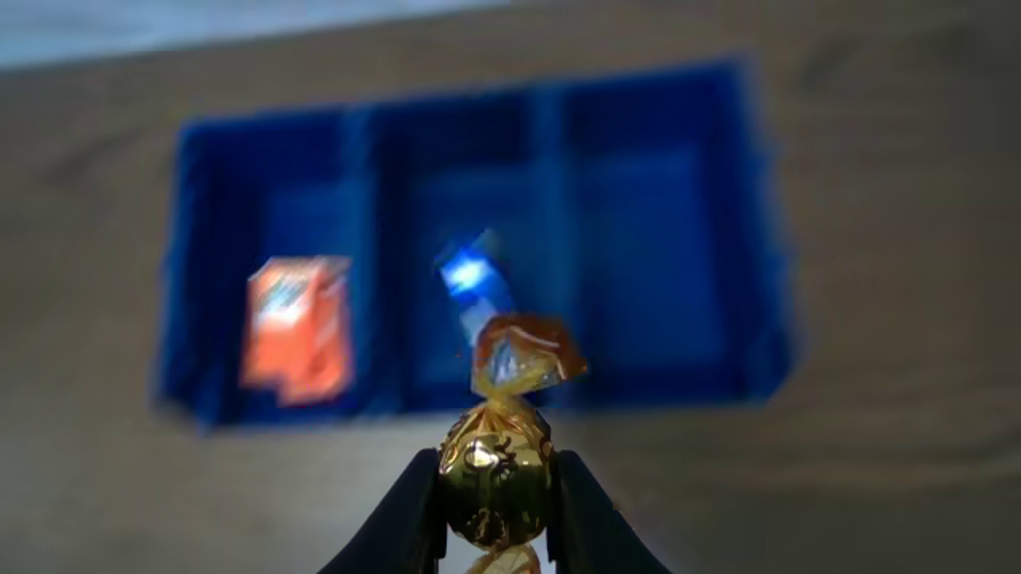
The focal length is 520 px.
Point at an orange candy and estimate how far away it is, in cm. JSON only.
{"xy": [295, 326], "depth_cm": 28.5}
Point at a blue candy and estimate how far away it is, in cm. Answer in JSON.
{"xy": [471, 279], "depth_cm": 26.5}
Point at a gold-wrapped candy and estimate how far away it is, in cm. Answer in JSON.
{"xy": [496, 455], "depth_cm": 8.3}
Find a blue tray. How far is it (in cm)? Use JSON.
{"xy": [750, 239], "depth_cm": 24.7}
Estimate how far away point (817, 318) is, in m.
0.308
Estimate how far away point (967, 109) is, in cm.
33.4
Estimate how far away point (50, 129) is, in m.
0.389
